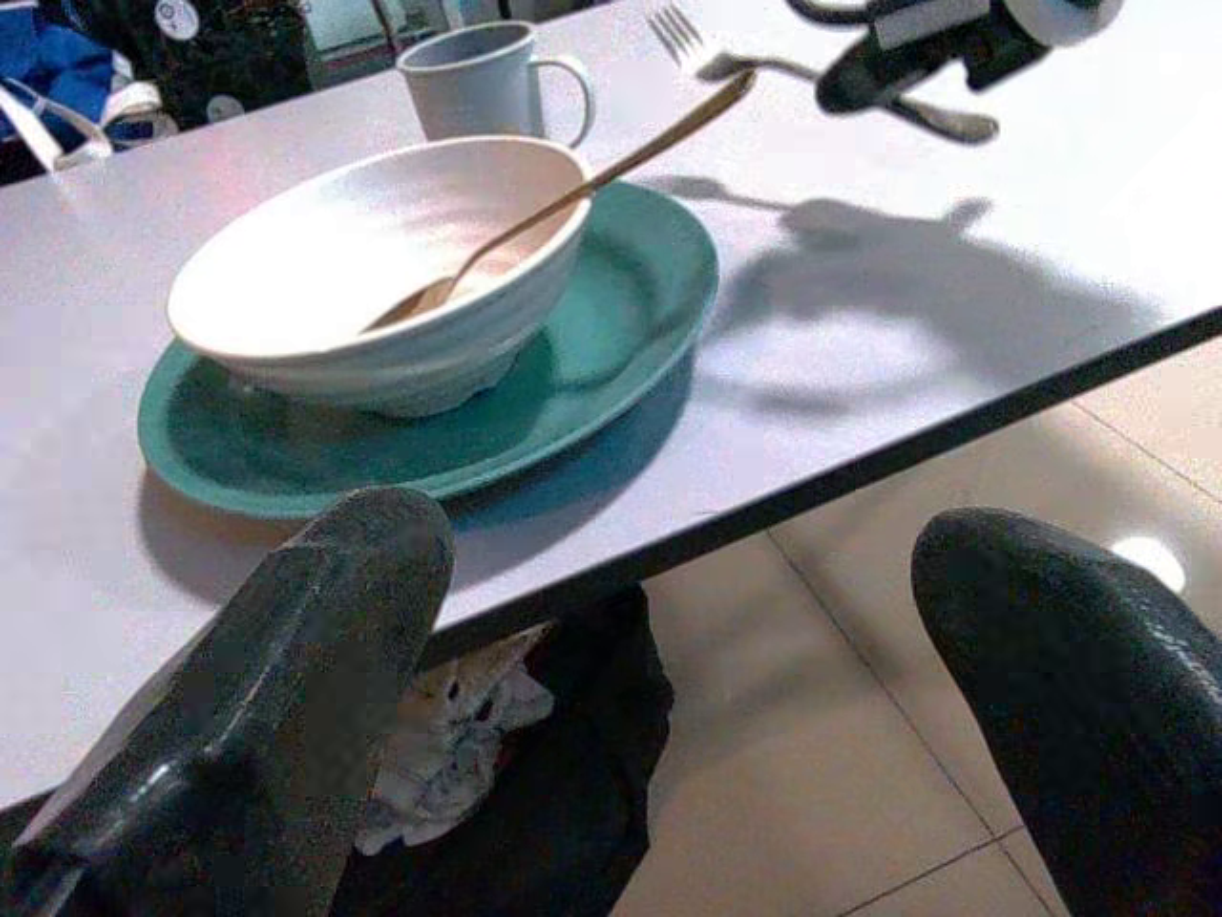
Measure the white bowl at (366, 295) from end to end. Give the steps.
True size ≈ 12.2 cm
Opposite edges: (190, 346), (581, 234)
Size in pixels = √((581 - 190)² + (346 - 234)²) = 407 px
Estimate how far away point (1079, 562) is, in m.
0.075
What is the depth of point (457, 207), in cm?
32.4
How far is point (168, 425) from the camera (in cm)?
26.6
